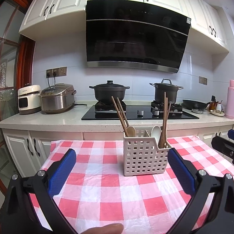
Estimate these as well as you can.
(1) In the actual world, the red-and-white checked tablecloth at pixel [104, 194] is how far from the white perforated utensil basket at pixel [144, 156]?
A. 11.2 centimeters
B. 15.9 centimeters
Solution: B
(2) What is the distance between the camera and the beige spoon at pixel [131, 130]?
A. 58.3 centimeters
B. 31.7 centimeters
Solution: B
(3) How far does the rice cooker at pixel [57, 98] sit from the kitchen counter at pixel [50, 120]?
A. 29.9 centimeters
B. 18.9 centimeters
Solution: B
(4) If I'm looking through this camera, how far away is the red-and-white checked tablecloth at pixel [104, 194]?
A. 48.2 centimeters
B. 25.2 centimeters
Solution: B
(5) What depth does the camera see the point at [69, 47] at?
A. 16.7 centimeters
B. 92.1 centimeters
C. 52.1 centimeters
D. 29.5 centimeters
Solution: B
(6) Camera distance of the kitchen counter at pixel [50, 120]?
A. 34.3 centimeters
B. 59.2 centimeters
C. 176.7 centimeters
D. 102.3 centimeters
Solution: B
